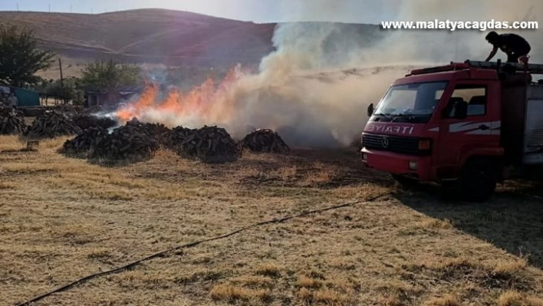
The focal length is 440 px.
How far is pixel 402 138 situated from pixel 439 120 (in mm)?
722

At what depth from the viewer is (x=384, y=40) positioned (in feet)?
91.4

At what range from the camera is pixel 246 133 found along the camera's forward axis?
738 inches

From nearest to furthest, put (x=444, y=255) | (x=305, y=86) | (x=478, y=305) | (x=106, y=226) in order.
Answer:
(x=478, y=305), (x=444, y=255), (x=106, y=226), (x=305, y=86)

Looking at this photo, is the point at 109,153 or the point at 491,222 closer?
the point at 491,222

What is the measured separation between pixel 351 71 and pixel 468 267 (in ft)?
63.0

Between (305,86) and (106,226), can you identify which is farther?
(305,86)

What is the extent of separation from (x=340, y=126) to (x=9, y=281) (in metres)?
15.3

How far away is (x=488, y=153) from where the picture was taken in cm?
821

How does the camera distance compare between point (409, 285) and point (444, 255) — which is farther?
point (444, 255)

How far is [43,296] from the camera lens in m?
4.31

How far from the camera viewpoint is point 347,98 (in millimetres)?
19969

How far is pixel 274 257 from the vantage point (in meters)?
5.48

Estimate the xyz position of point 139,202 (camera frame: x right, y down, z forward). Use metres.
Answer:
(-2.47, 0.94, 8.26)

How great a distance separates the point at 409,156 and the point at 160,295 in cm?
527

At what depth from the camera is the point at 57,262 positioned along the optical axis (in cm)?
520

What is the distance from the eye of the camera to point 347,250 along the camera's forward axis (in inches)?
225

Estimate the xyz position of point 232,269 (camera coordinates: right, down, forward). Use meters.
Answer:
(-0.45, 1.34, 5.06)

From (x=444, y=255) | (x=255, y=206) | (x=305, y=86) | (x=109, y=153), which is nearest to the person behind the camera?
(x=444, y=255)

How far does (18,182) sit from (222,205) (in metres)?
5.15

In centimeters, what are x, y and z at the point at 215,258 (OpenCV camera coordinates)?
(-69, 130, 541)

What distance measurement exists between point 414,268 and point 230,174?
688 centimetres

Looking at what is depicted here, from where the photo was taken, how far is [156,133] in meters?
17.1
